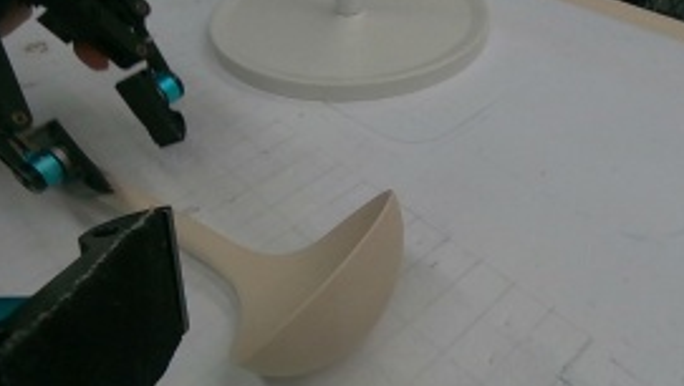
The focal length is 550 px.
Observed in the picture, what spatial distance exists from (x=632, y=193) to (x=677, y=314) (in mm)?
75

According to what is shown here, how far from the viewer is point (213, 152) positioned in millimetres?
320

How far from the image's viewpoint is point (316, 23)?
40.6 centimetres

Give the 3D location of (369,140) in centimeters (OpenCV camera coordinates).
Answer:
(1.7, -3.1, 32.0)

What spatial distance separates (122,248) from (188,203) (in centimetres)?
22.0

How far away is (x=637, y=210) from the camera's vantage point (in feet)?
0.868

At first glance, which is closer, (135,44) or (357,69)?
(135,44)

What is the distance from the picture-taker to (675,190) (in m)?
0.272

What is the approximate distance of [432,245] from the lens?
0.257 m

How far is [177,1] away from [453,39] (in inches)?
9.44

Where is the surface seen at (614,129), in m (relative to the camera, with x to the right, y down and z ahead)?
(0.161, -0.037, 0.312)

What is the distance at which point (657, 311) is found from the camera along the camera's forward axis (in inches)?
8.72

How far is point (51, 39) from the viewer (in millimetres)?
436

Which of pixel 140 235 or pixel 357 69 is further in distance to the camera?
pixel 357 69

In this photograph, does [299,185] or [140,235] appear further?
[299,185]

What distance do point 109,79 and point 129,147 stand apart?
83mm

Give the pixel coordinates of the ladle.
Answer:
(321,281)

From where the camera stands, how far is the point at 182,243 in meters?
0.270
